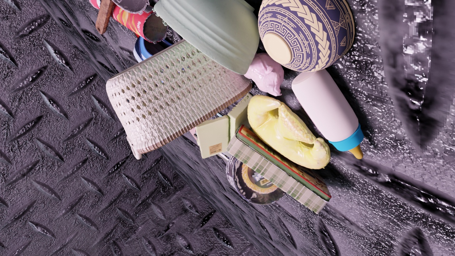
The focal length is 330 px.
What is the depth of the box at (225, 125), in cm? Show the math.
Endpoints: (195, 132), (252, 96)
True span ~ 14.6 cm
Apparent span = sqrt((252 - 195)**2 + (132 - 96)**2) = 67 px
Distance from the camera = focal length * true span / apparent span = 330 * 14.6 / 67 = 71.9 cm
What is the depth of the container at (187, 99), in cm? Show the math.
Endpoints: (130, 146), (249, 80)
True span ~ 24.5 cm
Apparent span = sqrt((249 - 130)**2 + (146 - 80)**2) = 136 px
Distance from the camera = focal length * true span / apparent span = 330 * 24.5 / 136 = 59.4 cm
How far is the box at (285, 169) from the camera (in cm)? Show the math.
Endpoints: (233, 136), (327, 202)
True span ~ 21.8 cm
Apparent span = sqrt((327 - 233)**2 + (202 - 136)**2) = 115 px
Distance from the camera = focal length * true span / apparent span = 330 * 21.8 / 115 = 62.6 cm
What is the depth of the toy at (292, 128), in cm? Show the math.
Endpoints: (249, 99), (324, 167)
True span ~ 17.4 cm
Apparent span = sqrt((324 - 249)**2 + (167 - 99)**2) = 101 px
Distance from the camera = focal length * true span / apparent span = 330 * 17.4 / 101 = 56.9 cm
